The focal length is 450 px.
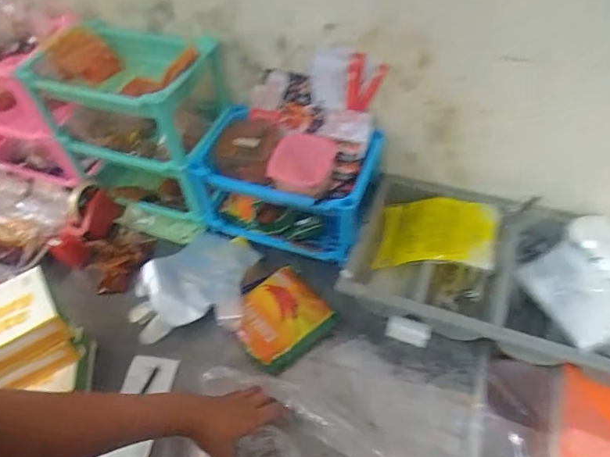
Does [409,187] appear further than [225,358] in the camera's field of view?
Yes

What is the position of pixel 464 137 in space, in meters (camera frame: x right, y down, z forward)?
(0.265, -0.152, 0.763)

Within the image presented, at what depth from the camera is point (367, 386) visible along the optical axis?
2.345 ft

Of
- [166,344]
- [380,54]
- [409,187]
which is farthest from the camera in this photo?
[409,187]

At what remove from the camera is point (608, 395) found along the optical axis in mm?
666

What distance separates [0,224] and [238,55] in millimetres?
588

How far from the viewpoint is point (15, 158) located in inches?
40.14

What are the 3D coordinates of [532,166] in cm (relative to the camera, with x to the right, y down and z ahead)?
(37.5, -10.2, 75.8)

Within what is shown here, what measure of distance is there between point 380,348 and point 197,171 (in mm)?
436

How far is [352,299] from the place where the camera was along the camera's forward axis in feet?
2.507

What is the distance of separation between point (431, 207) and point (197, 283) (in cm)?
45.4

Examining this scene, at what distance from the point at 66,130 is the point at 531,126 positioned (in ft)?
2.626

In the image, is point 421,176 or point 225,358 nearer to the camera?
point 225,358

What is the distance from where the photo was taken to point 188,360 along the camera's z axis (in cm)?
76.0

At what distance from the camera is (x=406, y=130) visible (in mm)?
798

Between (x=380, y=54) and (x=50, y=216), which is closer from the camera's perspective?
(x=380, y=54)

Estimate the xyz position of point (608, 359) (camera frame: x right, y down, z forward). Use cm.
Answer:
(41.8, 18.2, 62.8)

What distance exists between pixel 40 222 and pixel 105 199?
13.1cm

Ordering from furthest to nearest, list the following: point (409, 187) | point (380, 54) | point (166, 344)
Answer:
point (409, 187) → point (166, 344) → point (380, 54)

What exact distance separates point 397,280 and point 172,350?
1.374ft

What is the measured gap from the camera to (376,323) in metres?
0.769

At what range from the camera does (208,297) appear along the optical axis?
791 millimetres

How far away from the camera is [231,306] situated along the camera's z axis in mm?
766
